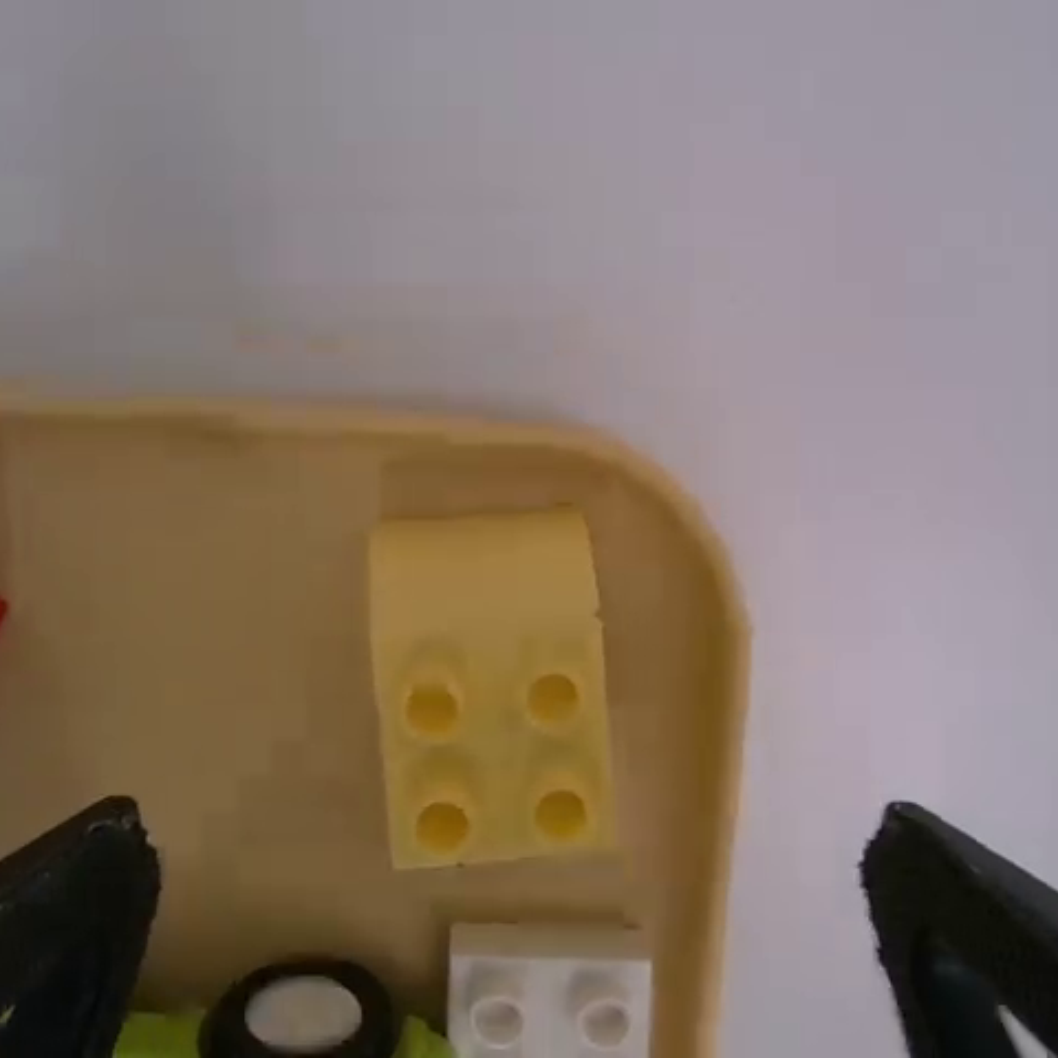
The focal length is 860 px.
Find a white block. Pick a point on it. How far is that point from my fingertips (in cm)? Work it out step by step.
Where the fingertips would meet: at (506, 849), depth ≈ 9.5 cm
White block: at (549, 995), depth ≈ 13.4 cm
Forward = object depth - fingertip depth = 13.4 - 9.5 = 3.9 cm
Right of the fingertips ≈ 0.7 cm
Down from the fingertips ≈ 3.7 cm
Distance = √(forward² + right² + down²) = √(3.9² + 0.7² + 3.7²) = 5.4 cm
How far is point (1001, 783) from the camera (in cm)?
14.6
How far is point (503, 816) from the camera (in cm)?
11.9
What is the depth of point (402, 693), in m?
0.118
